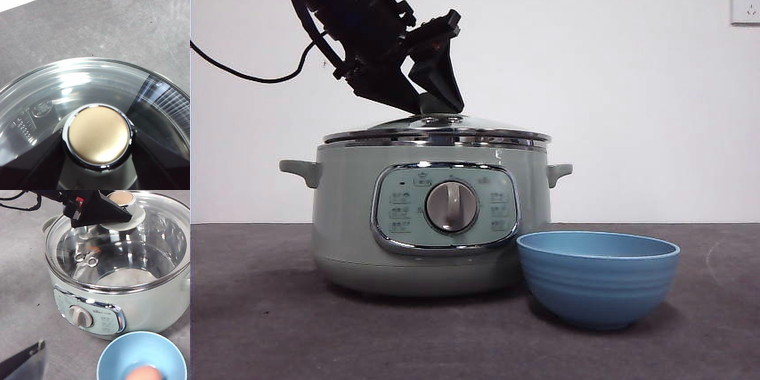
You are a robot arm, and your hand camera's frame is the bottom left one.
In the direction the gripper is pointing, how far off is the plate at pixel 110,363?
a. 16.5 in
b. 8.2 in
b
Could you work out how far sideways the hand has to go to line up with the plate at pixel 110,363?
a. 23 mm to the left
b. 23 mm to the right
a
